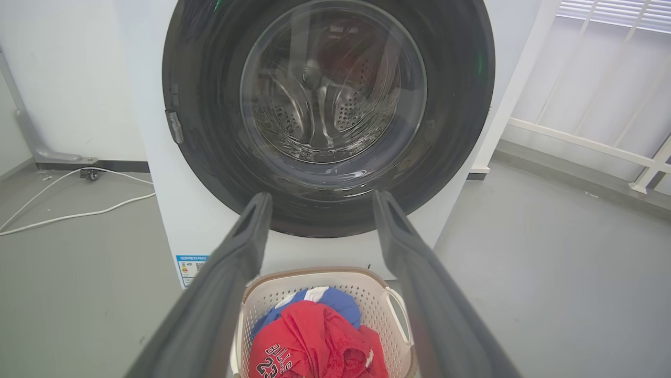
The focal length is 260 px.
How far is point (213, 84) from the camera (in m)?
0.36
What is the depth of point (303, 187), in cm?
48.8
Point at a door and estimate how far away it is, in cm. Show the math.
Position in the image: (209, 157)
Edges: (167, 118), (485, 118)
Size in the image = 485 − 167 = 318 px
Real size ≈ 48.7 cm
Depth = focal length × real size / size in the image = 260 × 48.7 / 318 = 39.8 cm
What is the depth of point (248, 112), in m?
0.42
